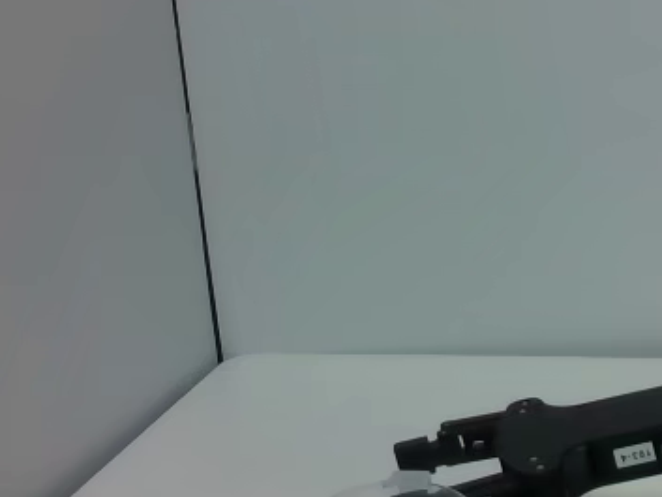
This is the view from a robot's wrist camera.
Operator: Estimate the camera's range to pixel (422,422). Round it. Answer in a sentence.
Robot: The estimated depth of pixel (422,422) from the camera is 77 cm.
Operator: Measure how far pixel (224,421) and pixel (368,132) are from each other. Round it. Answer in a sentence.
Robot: The vector from pixel (224,421) to pixel (368,132) has a length of 24 cm.
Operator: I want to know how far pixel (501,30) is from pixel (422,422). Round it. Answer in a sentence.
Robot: The vector from pixel (501,30) to pixel (422,422) has a length of 28 cm.
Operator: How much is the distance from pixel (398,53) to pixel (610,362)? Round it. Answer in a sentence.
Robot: The distance from pixel (398,53) to pixel (610,362) is 27 cm.
